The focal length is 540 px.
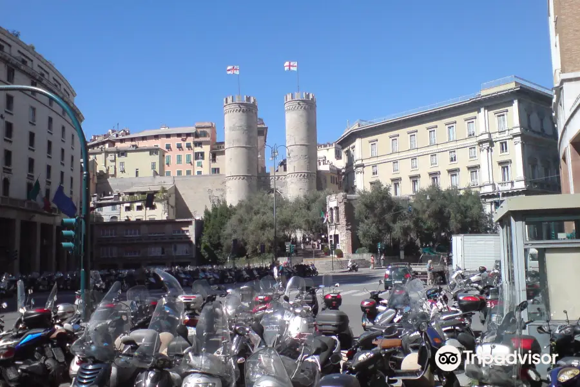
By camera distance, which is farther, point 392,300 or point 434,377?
point 392,300

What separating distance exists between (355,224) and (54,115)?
3023 centimetres

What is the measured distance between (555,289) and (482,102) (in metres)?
52.9

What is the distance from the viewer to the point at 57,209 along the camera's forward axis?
45625 millimetres

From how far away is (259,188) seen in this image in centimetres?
7731

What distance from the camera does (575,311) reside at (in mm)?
7680

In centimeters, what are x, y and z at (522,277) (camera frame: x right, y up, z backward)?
(336, -122, -781)

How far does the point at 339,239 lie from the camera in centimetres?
5600

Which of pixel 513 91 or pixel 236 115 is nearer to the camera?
pixel 513 91

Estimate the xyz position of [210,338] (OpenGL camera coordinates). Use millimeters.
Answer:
(-828, -1512, -5609)

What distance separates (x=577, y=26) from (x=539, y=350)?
1562 centimetres

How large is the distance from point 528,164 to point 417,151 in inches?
511

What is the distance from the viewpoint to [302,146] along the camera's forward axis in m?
76.9

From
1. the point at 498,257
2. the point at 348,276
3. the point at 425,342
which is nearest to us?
the point at 425,342

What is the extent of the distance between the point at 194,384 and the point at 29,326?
4143mm

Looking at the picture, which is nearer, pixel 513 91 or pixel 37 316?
pixel 37 316

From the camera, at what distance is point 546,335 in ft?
23.9

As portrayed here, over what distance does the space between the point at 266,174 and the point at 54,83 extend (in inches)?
1453

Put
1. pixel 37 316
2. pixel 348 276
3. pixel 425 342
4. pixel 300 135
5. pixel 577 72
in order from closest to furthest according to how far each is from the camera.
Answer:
pixel 425 342, pixel 37 316, pixel 577 72, pixel 348 276, pixel 300 135

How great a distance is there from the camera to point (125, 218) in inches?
2749

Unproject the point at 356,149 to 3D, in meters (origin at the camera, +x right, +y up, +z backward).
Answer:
(8.65, 5.64, -69.94)

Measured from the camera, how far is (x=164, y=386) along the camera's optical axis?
215 inches

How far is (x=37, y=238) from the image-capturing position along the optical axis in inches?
1661
